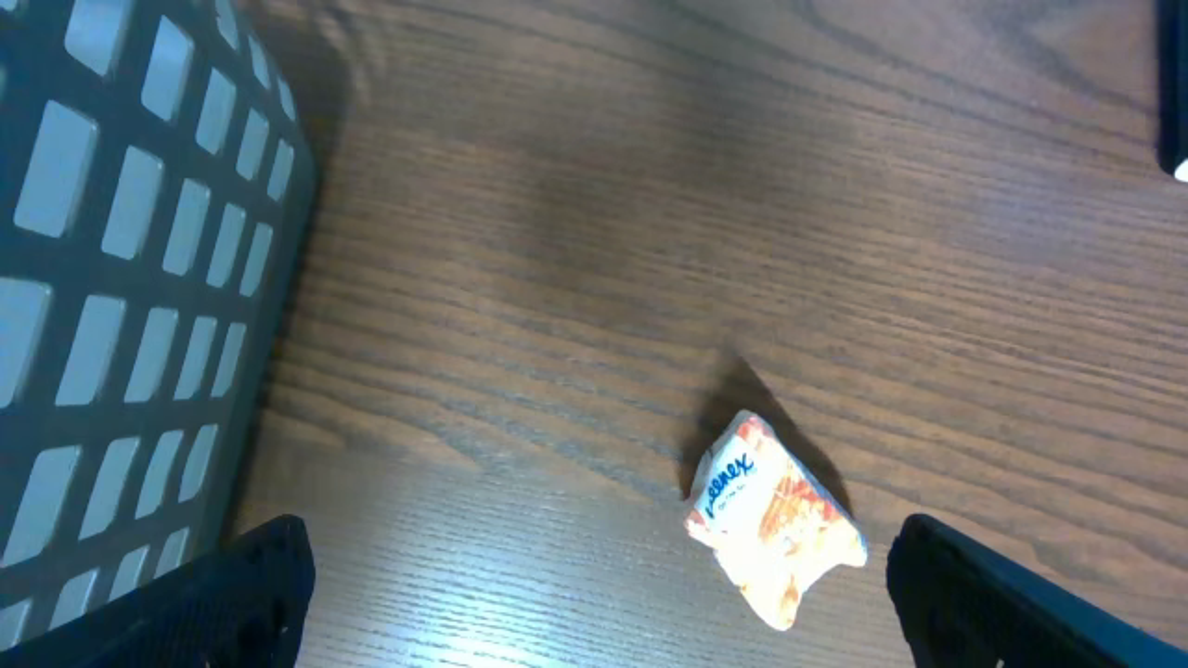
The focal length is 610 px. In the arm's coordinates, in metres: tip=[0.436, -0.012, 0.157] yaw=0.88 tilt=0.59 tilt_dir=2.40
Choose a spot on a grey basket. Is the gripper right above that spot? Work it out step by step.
Grey basket: at (158, 160)
Spot straight below the gripper: (582, 465)
Gap right in the picture ≈ -0.109 m
Gap up in the picture ≈ 0.083 m
Picture right, in the arm's axes = (cos(yaw), sin(yaw)) = (cos(0.88), sin(0.88)) = (0.637, 0.771)
Picture up, in the arm's axes = (-sin(yaw), cos(yaw)) = (-0.771, 0.637)
Move = gap right × picture right + gap up × picture up = -0.109 × (0.637, 0.771) + 0.083 × (-0.771, 0.637) = (-0.133, -0.031) m
New position = tip + move = (0.436, -0.012) + (-0.133, -0.031) = (0.303, -0.043) m
Distance to move = √((-0.133)² + (-0.031)²) = 0.137 m
Lined up (within 0.02 m)? 0.137 ≥ 0.02, so no
